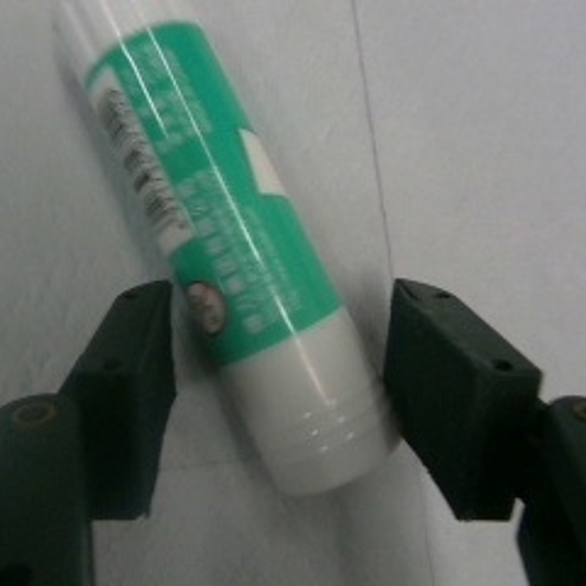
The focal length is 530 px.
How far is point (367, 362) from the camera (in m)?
0.082
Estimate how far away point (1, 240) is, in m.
0.109
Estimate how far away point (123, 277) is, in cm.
11.0
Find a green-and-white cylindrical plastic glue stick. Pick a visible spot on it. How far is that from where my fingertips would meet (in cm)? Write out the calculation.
Where the fingertips would meet: pixel (275, 323), depth: about 11.2 cm
Green-and-white cylindrical plastic glue stick: pixel (301, 382), depth: about 8.6 cm
Forward = object depth - fingertip depth = 8.6 - 11.2 = -2.6 cm
Right of the fingertips: about 0.2 cm
Down from the fingertips: about 0.8 cm
Straight-line distance = sqrt(forward^2 + right^2 + down^2) = sqrt((-2.6)^2 + 0.2^2 + 0.8^2) = 2.7 cm
